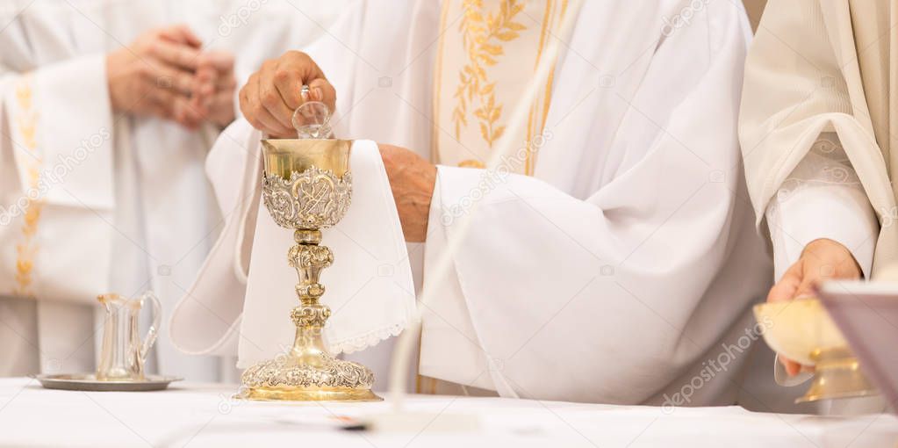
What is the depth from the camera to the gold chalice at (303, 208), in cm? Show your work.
Edges: (309, 138), (308, 401)
Actual size parallel to the image plane ≈ 27.7 cm
Size in the image = sqrt((309 - 308)^2 + (401 - 138)^2) = 263 px
Focal length ≈ 2770 px
Distance = focal length * actual size / size in the image = 2770 * 27.7 / 263 = 291.7 cm
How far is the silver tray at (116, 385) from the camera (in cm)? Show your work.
Edges: (36, 378), (179, 380)
Actual size parallel to the image plane ≈ 15.9 cm
Size in the image = sqrt((179 - 36)^2 + (380 - 378)^2) = 143 px
Distance = focal length * actual size / size in the image = 2770 * 15.9 / 143 = 308.0 cm
